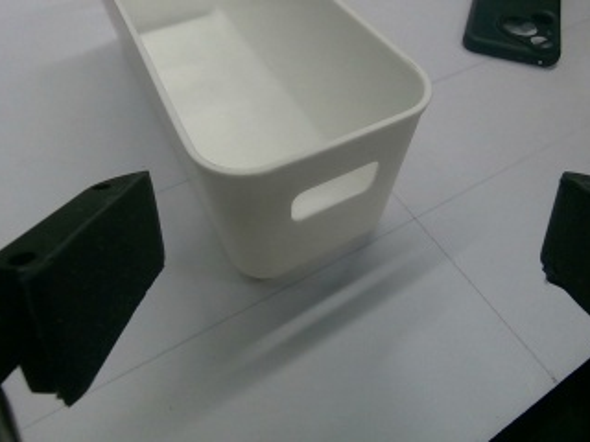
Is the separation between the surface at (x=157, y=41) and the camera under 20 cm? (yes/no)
No.
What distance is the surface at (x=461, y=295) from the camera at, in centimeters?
20.4
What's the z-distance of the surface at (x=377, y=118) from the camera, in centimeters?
19.6
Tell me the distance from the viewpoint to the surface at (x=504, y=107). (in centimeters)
28.4
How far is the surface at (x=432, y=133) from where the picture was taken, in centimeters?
27.0
